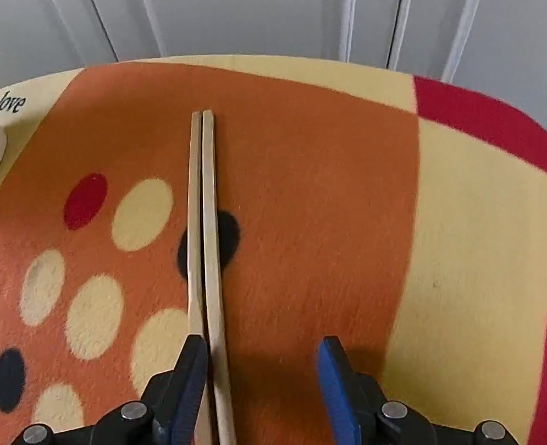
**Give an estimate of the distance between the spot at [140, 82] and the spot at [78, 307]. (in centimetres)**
That's roughly 16.2 cm.

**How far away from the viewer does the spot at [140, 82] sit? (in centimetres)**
Approximately 21.7 cm.

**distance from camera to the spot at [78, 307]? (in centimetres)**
Looks like 13.9 cm.

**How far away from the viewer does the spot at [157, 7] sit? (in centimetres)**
Around 41.1 cm.

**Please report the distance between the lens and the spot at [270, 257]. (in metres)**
Roughly 0.147 m.

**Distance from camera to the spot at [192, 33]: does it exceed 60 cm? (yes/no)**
No

